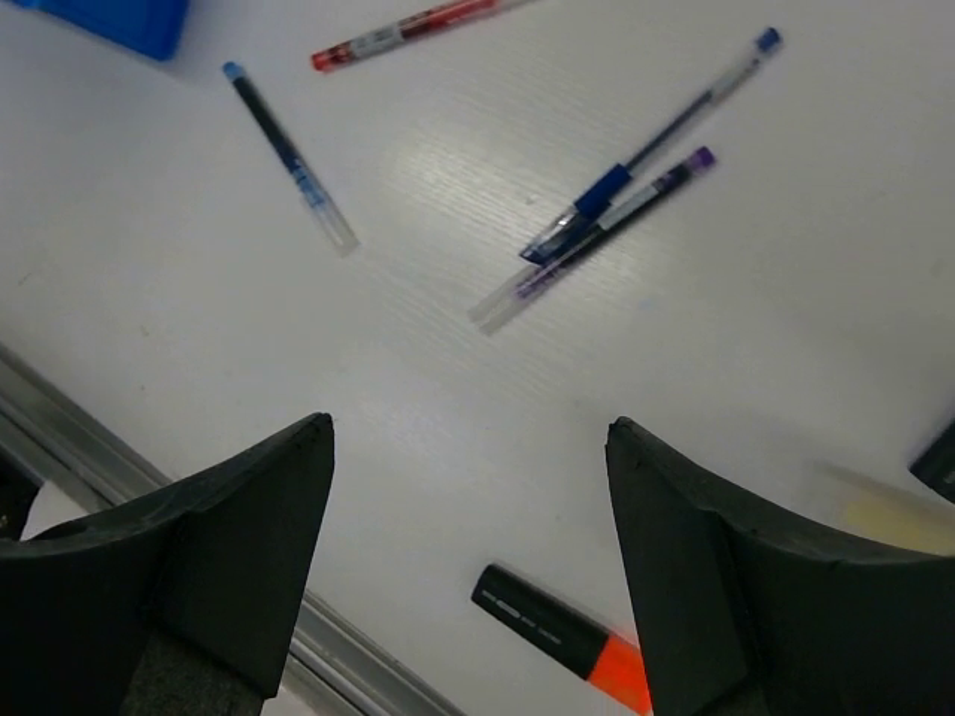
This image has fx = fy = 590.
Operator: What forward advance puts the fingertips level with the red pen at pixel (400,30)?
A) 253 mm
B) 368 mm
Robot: A)
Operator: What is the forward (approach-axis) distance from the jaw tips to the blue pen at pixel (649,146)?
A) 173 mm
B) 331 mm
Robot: A)
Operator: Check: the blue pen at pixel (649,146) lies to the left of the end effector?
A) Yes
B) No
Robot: B)
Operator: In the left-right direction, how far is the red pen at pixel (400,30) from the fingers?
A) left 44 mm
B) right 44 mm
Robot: A)
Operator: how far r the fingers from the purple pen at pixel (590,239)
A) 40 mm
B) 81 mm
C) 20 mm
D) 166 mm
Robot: D)
